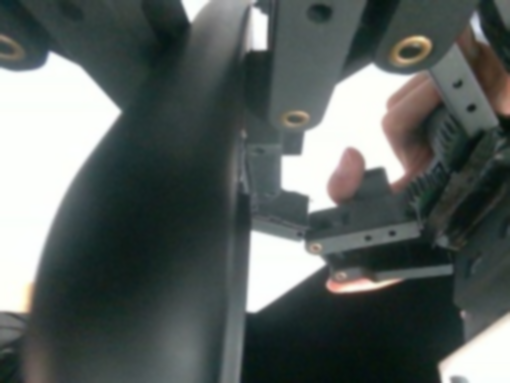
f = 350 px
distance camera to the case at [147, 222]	38 mm.
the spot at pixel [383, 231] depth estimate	142 mm.
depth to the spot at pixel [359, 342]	1018 mm.
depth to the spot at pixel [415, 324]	910 mm.
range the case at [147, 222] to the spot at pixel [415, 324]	1045 mm.
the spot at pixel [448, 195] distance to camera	126 mm.
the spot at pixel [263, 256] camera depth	483 mm.
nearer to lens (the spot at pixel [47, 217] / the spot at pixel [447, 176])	The spot at pixel [447, 176].
